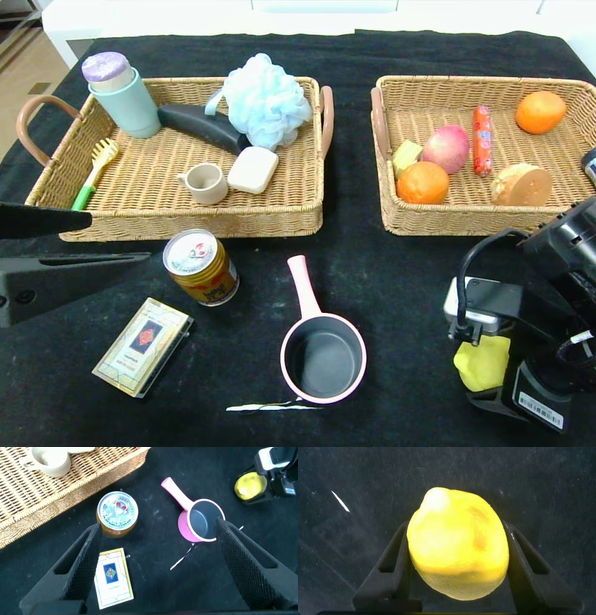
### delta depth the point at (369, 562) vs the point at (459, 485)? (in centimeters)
4.6

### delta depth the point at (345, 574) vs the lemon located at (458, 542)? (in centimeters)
9.6

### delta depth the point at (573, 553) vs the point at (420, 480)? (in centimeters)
2.0

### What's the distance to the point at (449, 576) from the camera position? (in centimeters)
8.3

